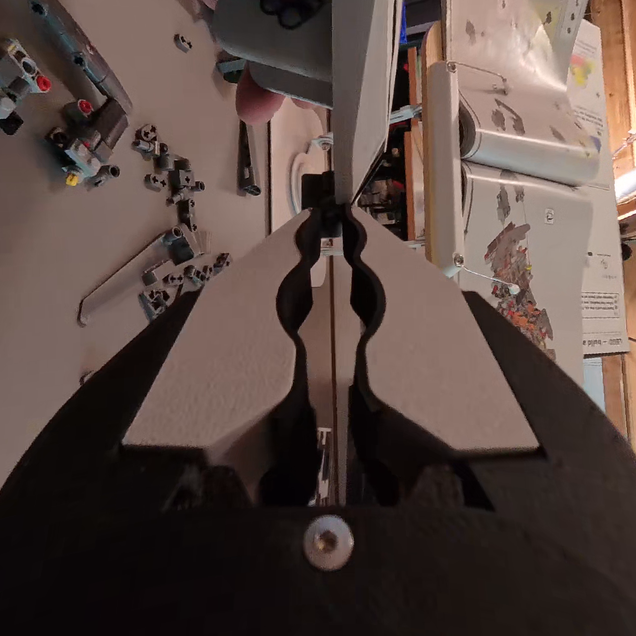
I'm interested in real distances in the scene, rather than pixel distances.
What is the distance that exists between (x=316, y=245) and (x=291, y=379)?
51 millimetres

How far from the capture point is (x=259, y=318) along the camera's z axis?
0.088m

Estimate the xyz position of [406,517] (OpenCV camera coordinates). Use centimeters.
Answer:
(1.1, 2.4, 5.6)

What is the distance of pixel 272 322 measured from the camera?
8.7 centimetres

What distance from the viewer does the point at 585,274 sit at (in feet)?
1.585

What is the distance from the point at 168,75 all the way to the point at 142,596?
292 mm

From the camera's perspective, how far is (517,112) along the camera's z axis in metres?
0.404

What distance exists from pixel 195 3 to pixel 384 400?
335 millimetres

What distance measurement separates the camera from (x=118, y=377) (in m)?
0.078

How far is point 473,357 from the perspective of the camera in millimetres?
80

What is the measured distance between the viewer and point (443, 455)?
0.221 feet

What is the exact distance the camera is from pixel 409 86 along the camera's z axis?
1764 millimetres

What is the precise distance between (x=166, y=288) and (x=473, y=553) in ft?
0.818

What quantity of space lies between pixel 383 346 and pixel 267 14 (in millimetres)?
112

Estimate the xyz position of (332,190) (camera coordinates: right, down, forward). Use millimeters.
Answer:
(6, -46, 145)

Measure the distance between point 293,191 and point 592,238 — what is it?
36.6 centimetres

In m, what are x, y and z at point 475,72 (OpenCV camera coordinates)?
(0.167, -0.259, 0.402)

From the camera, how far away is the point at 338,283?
0.643 metres
